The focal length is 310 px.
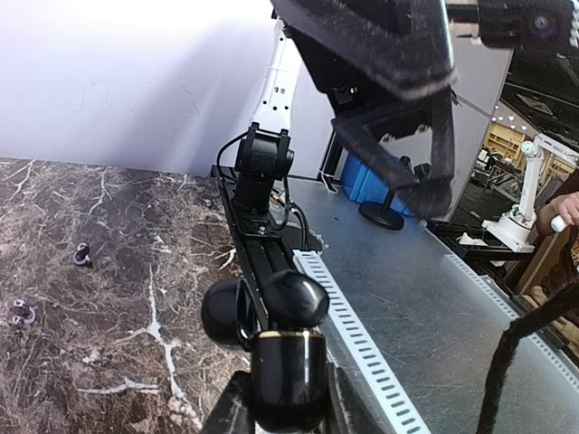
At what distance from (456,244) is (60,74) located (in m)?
0.996

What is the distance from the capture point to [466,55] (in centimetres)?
96.9

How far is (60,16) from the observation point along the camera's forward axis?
1.429ft

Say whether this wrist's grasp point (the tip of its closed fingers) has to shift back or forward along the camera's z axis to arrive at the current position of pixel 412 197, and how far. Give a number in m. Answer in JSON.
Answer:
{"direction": "forward", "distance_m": 0.022}

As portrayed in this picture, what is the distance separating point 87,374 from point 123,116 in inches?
21.96

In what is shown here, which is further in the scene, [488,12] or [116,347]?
[116,347]

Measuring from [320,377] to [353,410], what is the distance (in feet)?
0.042

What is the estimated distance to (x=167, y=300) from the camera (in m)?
0.313

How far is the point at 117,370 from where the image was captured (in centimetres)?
21.8

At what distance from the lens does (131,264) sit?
343mm

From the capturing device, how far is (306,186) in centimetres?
74.4

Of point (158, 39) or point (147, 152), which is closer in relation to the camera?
point (158, 39)

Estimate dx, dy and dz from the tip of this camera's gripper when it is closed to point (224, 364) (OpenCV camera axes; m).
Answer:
(-0.055, 0.081, 0.170)

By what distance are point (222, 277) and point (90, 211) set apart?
0.235 m

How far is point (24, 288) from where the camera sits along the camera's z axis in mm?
247

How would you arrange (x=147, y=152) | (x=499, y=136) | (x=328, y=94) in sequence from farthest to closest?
(x=499, y=136) > (x=147, y=152) > (x=328, y=94)

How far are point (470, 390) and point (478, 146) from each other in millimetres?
1281

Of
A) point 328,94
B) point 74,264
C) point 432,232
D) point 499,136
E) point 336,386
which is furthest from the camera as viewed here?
point 499,136

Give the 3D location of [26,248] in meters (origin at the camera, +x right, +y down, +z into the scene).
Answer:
(-0.321, 0.037, 0.297)

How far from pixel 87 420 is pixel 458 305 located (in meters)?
0.519

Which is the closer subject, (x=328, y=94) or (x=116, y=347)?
(x=328, y=94)

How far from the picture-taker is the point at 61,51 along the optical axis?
475mm

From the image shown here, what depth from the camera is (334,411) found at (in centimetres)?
6.9

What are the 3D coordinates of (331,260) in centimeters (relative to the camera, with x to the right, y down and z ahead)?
(7.6, 6.5, 47.2)

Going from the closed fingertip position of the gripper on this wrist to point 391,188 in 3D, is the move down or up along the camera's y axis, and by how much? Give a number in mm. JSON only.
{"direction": "up", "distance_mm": 66}

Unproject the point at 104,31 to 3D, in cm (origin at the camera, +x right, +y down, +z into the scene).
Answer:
(-36.9, -38.8, 48.9)

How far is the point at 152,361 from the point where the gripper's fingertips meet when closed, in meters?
0.203
